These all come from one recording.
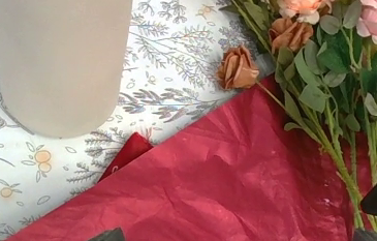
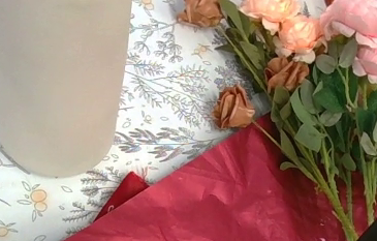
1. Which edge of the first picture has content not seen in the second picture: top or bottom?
bottom
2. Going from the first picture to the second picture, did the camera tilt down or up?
up
